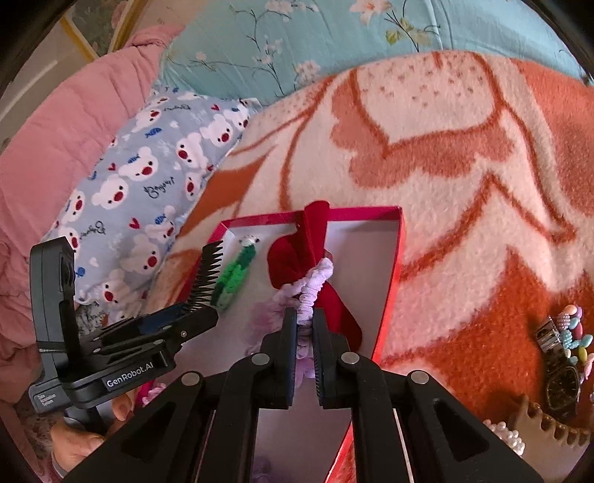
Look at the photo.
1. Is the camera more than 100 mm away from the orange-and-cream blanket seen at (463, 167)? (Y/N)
Y
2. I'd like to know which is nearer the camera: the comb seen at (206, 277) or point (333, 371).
point (333, 371)
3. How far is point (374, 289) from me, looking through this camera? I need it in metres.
0.153
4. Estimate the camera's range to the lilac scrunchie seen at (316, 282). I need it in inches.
5.3
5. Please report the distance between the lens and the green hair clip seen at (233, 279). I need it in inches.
8.7
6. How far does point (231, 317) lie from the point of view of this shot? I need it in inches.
8.1
